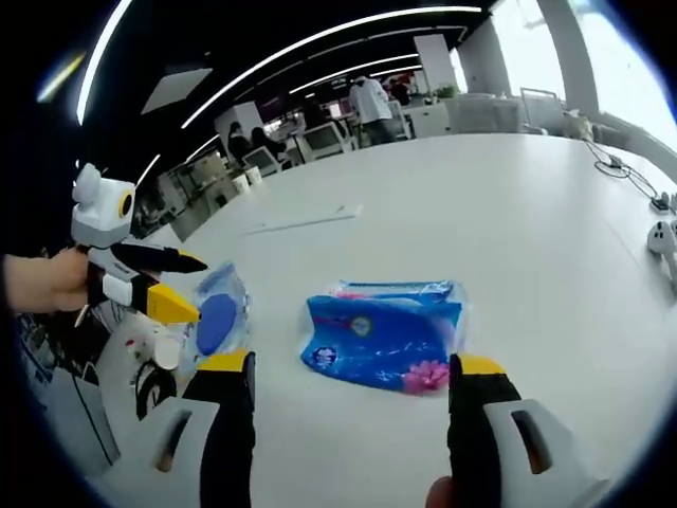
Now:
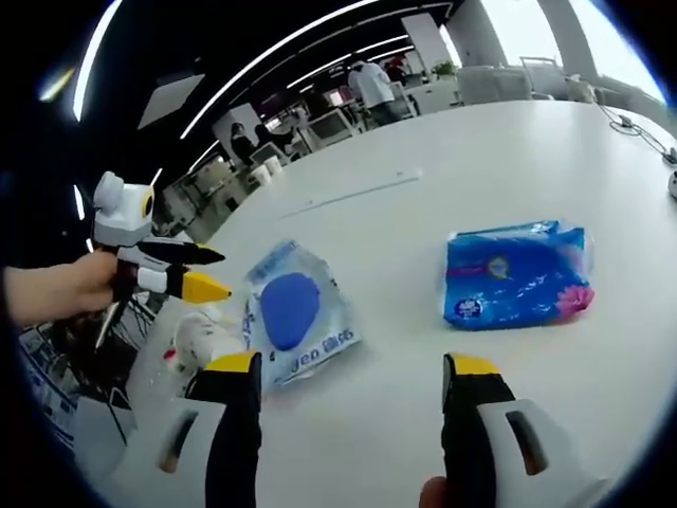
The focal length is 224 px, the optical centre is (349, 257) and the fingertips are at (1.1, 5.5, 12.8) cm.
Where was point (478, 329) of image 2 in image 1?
[331, 376]
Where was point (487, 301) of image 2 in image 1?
[343, 353]
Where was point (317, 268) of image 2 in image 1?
[240, 293]
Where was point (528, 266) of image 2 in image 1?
[391, 330]
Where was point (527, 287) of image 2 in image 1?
[388, 350]
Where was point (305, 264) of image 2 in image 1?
[235, 287]
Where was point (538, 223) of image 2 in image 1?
[437, 283]
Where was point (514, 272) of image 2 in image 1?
[376, 334]
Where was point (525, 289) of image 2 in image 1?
[385, 351]
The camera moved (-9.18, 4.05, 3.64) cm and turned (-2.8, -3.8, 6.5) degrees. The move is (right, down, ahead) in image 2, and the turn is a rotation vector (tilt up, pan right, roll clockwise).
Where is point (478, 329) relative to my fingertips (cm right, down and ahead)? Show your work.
In image 1: (331, 376)
Lens distortion: too large to triangulate
Estimated depth ≈ 14.3 cm
Right of the camera ≈ 9.8 cm
Down from the camera ≈ 5.5 cm
Offset = (right, down, depth) - fingertips = (9.8, 5.5, 14.3) - (1.1, 5.5, 12.8) = (8.7, 0.0, 1.5) cm
Between the fingers? no
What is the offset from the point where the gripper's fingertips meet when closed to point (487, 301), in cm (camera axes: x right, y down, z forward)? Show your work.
In image 1: (343, 353)
Lens distortion: too large to triangulate
Estimated depth ≈ 14.8 cm
Right of the camera ≈ 10.7 cm
Down from the camera ≈ 3.4 cm
Offset = (right, down, depth) - fingertips = (10.7, 3.4, 14.8) - (1.1, 5.5, 12.8) = (9.6, -2.1, 2.0) cm
Between the fingers? no
